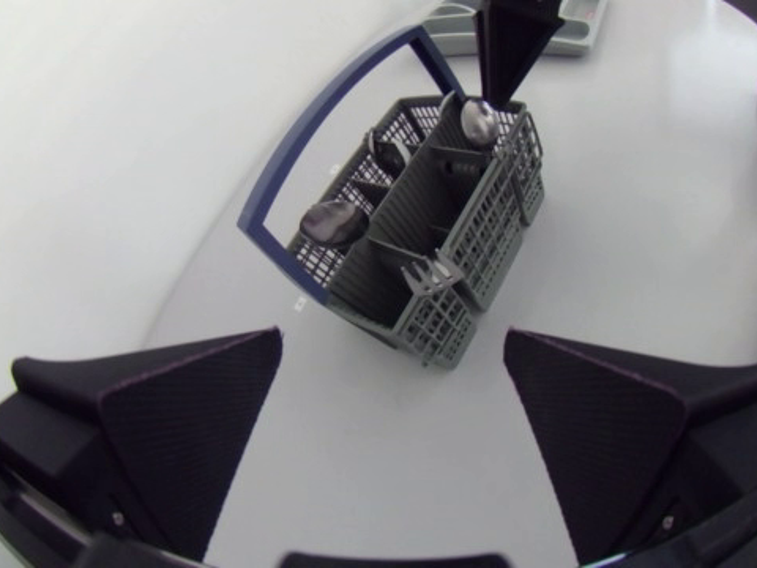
What size is the spoon near <336, 221> along its longest edge? [cm] Tell me briefly.
=> The overall length of the spoon near <336, 221> works out to 4.7 cm.
How wide is the spoon near <336, 221> from the gripper's point of view? [cm] Tell me briefly.
=> Width-wise, the spoon near <336, 221> comes in at 3.2 cm.
Depth to the spoon near <336, 221>, please. [cm] Tell me briefly.
=> The range from the camera to the spoon near <336, 221> is 23.3 cm.
